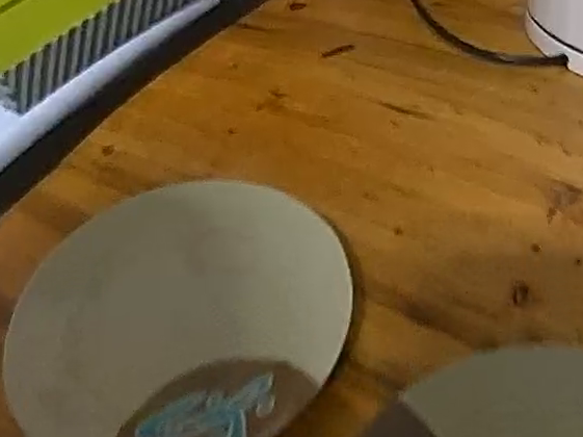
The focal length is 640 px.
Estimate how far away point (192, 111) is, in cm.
37.2
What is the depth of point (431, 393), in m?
0.21
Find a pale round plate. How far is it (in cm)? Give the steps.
Location: (187, 319)
Edges: (14, 413), (343, 249)
Apparent size = sqrt((343 - 14)**2 + (413 - 249)**2) = 368 px
Real size ~ 15.1 cm
Distance = focal length * real size / apparent size = 640 * 15.1 / 368 = 26.3 cm
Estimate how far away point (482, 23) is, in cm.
39.4
